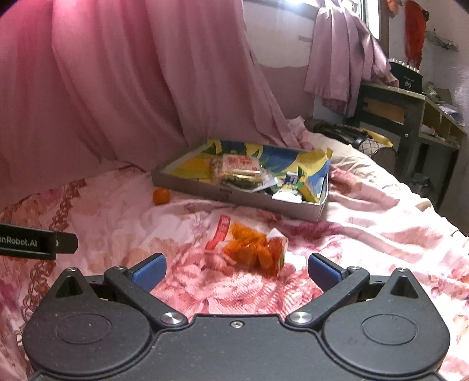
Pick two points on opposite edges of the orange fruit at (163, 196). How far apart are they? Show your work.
Real size ≈ 3.5 cm
Opposite edges: (152, 196), (171, 196)
Size in pixels = 171 − 152 = 19 px
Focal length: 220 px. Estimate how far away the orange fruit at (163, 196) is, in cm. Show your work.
Depth = focal length × real size ÷ size in pixels = 220 × 3.5 ÷ 19 = 40.5 cm
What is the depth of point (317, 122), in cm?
72.6
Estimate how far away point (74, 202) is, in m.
0.36
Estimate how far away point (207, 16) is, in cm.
46.3
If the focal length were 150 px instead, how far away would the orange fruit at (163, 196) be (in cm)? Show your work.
Depth = focal length × real size ÷ size in pixels = 150 × 3.5 ÷ 19 = 27.6 cm
